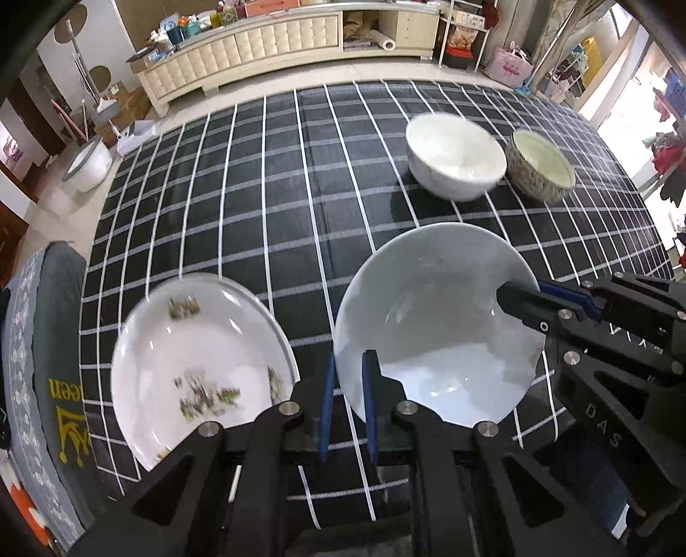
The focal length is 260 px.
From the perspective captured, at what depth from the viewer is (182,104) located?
1058 mm

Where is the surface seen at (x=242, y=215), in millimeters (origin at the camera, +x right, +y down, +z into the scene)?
(-114, -78, 262)

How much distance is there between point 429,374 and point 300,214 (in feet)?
0.641

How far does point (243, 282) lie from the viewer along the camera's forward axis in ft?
0.779

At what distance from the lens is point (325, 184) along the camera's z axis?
0.273m

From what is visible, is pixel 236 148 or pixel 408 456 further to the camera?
pixel 236 148

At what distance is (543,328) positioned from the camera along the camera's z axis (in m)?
0.101

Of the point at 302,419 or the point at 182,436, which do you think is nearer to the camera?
the point at 302,419

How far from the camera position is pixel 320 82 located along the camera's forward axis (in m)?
1.047

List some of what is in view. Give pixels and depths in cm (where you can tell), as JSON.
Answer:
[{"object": "white bowl", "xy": [455, 157], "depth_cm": 27.1}, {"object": "long cream cabinet", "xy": [279, 43]}, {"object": "grey cushioned seat", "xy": [39, 343]}, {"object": "grey patterned bowl", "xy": [540, 165], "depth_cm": 27.1}, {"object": "plain pale deep plate", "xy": [433, 326], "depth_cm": 15.5}, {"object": "white basin", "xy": [88, 165]}]

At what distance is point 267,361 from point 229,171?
243mm

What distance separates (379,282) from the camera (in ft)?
0.441

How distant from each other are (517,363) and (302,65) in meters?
1.712

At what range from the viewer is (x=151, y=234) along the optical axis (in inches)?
10.19

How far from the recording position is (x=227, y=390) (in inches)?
7.22

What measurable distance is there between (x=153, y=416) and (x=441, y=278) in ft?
0.884

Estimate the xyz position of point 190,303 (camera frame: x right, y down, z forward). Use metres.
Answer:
(-0.133, 0.013, 0.195)

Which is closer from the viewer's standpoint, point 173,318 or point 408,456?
point 408,456
